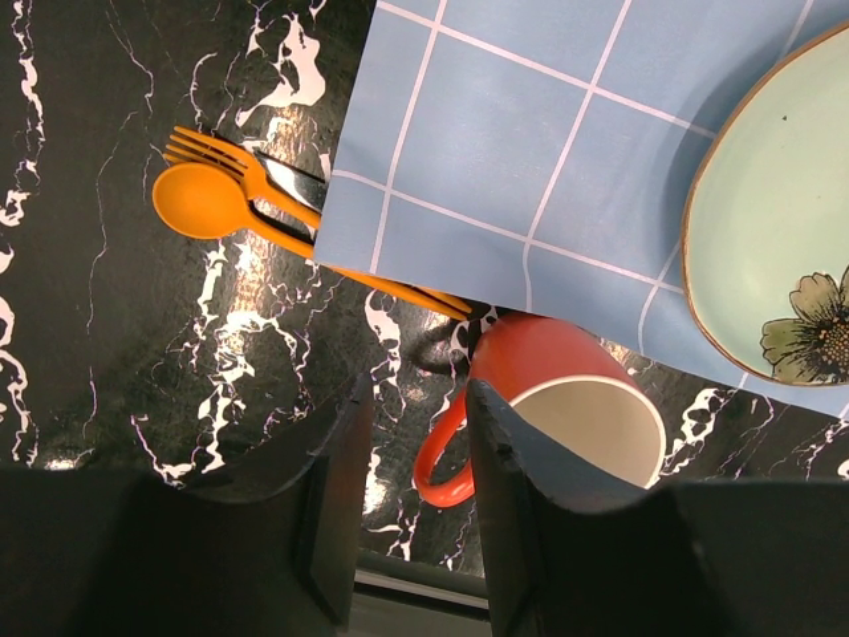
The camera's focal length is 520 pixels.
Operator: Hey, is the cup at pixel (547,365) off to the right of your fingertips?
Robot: yep
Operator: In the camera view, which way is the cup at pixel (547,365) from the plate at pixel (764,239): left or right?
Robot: left
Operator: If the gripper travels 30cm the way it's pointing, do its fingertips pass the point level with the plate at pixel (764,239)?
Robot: yep
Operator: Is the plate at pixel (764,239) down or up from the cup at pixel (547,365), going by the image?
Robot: up
